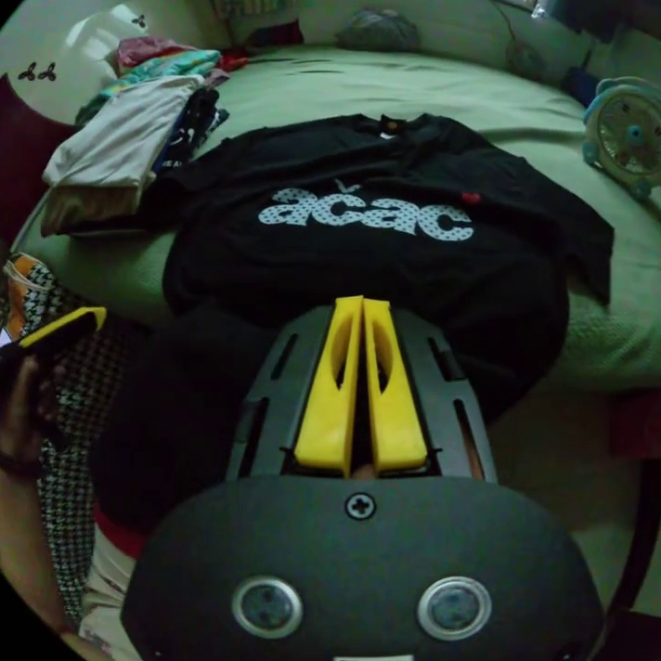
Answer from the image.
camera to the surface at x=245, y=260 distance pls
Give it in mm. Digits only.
389

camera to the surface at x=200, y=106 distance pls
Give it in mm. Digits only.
453

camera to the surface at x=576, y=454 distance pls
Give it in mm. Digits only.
630

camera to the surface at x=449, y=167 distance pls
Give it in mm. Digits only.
401

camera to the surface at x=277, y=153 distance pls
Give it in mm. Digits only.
473

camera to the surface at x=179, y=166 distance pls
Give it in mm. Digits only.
435

